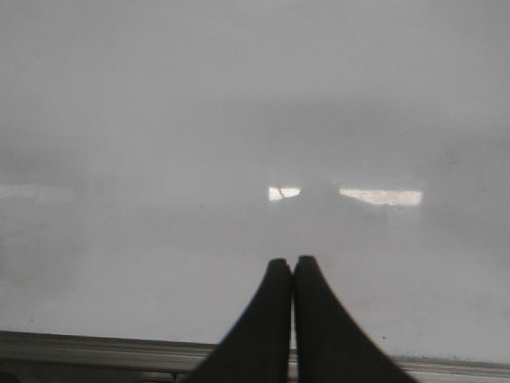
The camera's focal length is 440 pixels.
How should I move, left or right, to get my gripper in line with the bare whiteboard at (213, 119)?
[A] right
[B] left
[B]
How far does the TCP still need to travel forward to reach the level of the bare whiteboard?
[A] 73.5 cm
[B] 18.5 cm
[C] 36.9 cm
[B]
